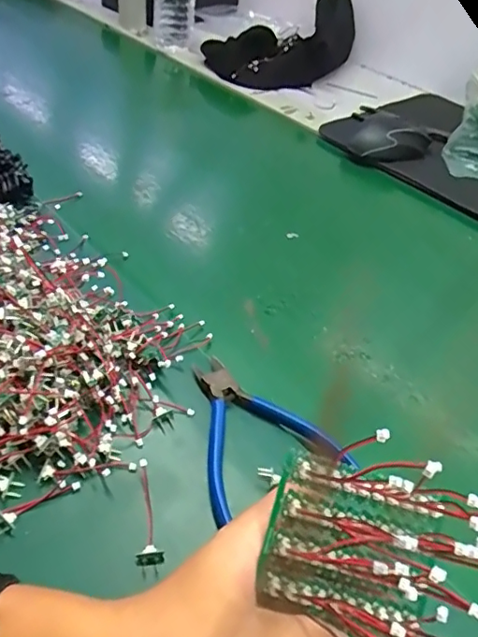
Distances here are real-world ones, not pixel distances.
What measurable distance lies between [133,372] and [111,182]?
0.871m

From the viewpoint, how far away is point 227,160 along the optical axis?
3.613ft

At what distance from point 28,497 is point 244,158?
0.872 meters

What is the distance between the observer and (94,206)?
46.08 inches

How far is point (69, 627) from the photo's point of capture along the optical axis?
0.228 metres

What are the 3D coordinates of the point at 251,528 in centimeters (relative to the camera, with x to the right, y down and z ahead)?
(0.5, 9.9, 25.7)

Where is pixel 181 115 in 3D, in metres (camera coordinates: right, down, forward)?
(-0.118, -0.412, 1.069)

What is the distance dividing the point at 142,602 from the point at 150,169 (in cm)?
103.7

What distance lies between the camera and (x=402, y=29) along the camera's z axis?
1.258 metres

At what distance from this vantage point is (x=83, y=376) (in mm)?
356

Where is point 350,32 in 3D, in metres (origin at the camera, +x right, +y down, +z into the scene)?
(0.197, -0.510, 0.951)

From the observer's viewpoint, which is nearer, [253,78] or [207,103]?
[253,78]

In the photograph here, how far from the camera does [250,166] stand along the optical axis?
1.073m

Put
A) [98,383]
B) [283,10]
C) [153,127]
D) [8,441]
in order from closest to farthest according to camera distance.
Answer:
[8,441]
[98,383]
[153,127]
[283,10]

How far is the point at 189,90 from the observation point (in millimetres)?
1020

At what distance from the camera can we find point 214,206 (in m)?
1.152

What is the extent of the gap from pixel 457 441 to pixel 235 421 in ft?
0.542

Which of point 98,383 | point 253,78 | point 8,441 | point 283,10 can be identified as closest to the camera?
point 8,441

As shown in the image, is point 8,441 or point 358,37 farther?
point 358,37

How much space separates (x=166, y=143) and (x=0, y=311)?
87.0 cm

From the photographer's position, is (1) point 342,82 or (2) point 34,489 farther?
(1) point 342,82

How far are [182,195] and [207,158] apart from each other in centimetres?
10.1

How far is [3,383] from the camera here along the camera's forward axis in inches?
12.82
